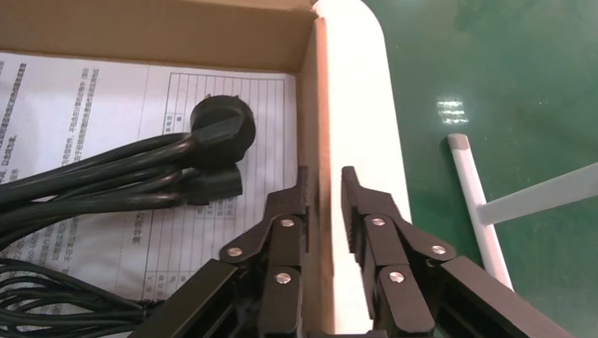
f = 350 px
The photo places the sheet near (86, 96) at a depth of 21 centimeters.
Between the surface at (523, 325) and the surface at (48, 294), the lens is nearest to the surface at (523, 325).
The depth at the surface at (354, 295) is 20 centimeters.
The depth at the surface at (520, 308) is 7 centimeters.
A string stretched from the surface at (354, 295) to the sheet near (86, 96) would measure 19 centimeters.
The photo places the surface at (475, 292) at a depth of 8 centimeters.
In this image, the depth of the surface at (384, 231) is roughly 11 centimeters.
